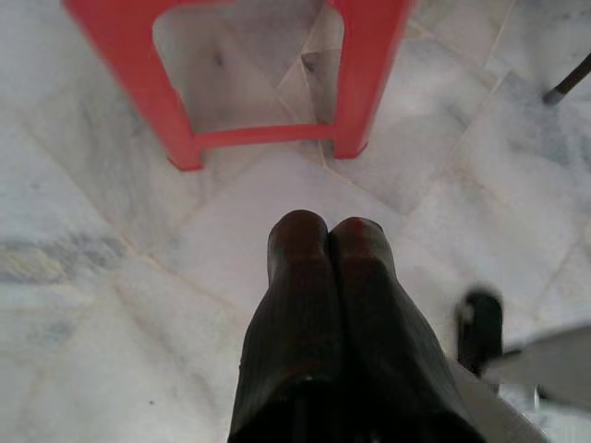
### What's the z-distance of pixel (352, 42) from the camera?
That's 333 millimetres.

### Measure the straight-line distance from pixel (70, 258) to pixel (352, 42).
roughly 573 millimetres

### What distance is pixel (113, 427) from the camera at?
It's roughly 617 millimetres from the lens.

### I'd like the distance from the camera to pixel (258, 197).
The camera is 649 millimetres from pixel (258, 197).

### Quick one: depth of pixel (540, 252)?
The camera is 661 millimetres from pixel (540, 252).

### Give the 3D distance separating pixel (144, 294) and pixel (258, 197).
It comes to 252 millimetres.

